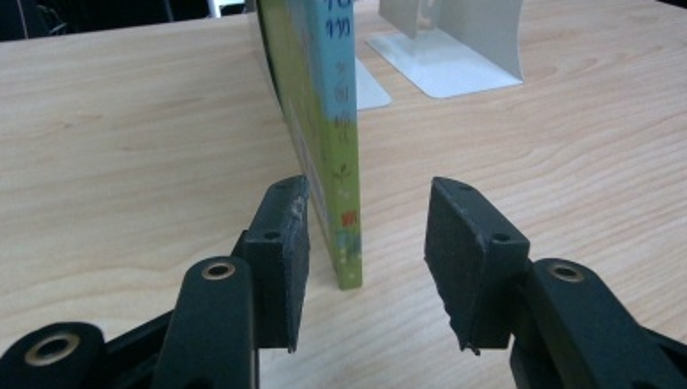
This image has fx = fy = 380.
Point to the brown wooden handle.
brown wooden handle not found
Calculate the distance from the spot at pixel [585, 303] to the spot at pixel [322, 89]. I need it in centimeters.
7.5
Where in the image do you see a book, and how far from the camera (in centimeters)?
[327, 117], 10.8 cm
